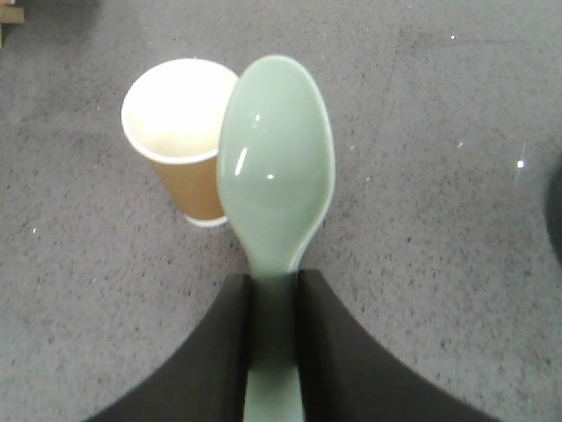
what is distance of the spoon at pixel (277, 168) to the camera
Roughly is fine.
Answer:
~5 in
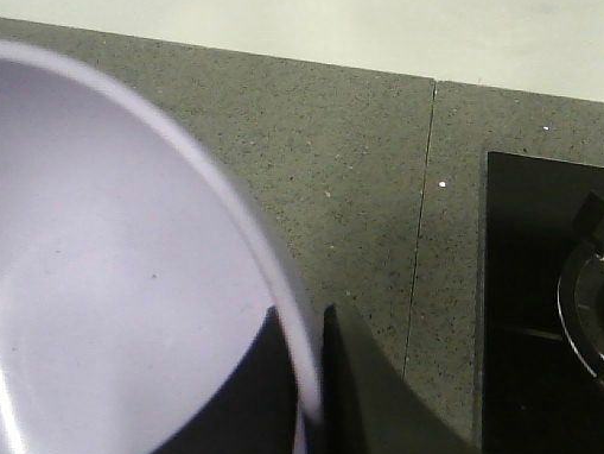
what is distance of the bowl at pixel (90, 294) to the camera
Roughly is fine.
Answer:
~6 in
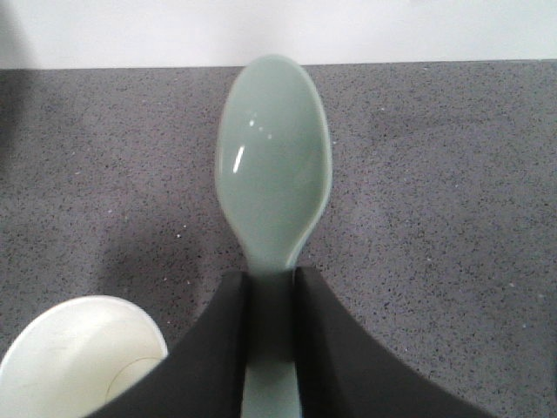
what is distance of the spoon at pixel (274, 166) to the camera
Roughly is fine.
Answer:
~5 in
